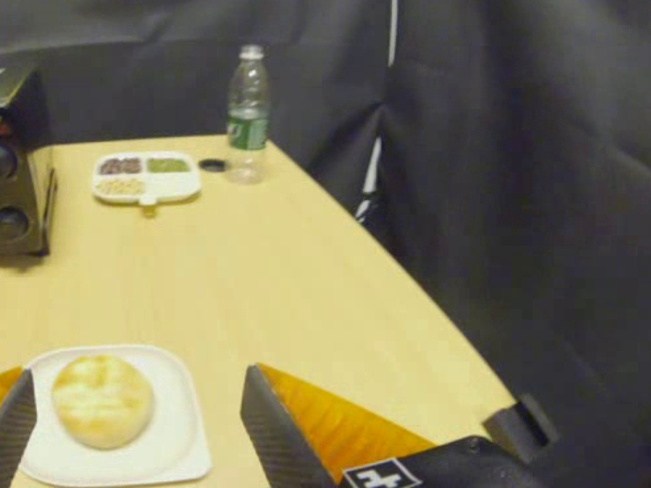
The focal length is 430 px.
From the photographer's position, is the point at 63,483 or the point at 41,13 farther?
the point at 41,13

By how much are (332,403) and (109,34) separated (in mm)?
897

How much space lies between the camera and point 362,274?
1.562 feet

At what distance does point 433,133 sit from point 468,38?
264mm

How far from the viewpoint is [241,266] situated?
0.45 meters

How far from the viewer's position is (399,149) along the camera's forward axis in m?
1.04

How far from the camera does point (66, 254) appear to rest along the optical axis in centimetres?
39.3

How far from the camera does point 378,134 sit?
1.10 metres

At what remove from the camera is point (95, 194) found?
0.50 m

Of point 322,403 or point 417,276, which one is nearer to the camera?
point 322,403

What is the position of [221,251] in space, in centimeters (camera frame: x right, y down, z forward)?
(-11.5, 1.0, 45.9)

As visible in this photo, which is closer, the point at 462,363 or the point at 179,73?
the point at 462,363

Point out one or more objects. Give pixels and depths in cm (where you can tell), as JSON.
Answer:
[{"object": "divided snack tray", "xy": [146, 176], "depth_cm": 53.6}, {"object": "small white plate", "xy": [186, 428], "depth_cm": 26.9}, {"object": "round bun", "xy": [103, 399], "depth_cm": 23.2}, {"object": "water bottle", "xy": [247, 112]}, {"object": "small black block", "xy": [520, 420]}]

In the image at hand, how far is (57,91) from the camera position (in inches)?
27.12

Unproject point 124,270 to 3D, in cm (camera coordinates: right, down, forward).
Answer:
(-20.5, 3.3, 39.7)

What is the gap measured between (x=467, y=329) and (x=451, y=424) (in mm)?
628

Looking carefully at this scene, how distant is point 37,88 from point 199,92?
0.47m

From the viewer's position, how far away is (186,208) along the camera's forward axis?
51.8cm
